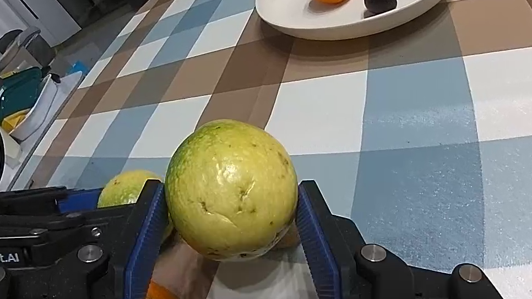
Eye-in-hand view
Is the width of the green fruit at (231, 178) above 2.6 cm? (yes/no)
yes

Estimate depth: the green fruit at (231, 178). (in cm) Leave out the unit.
9.7

